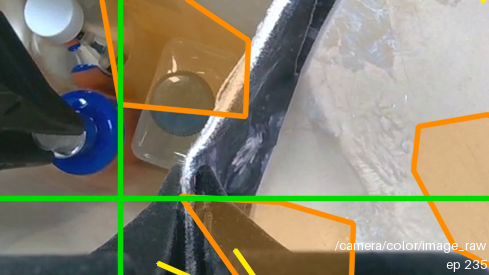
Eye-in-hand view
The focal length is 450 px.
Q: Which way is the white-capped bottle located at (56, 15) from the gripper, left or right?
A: Left.
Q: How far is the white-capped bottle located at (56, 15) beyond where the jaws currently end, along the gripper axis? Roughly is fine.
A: About 5 inches.
